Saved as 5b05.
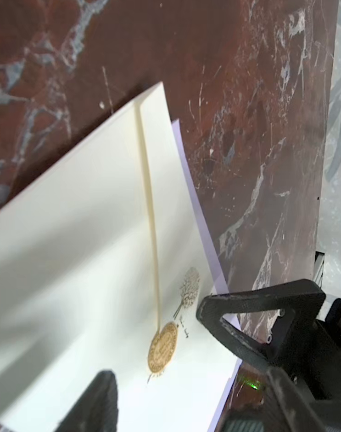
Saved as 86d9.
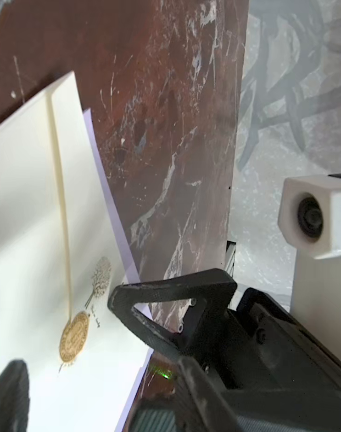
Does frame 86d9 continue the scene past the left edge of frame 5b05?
no

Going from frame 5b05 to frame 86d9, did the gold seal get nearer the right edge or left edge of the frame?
left edge

